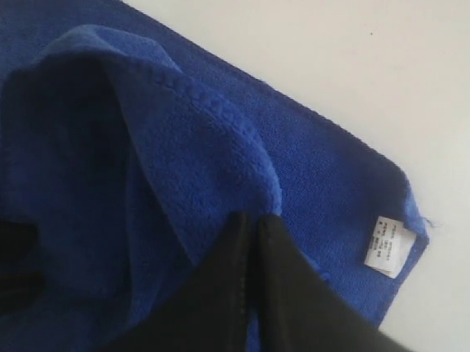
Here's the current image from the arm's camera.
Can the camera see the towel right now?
Yep
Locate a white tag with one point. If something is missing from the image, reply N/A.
(389, 245)
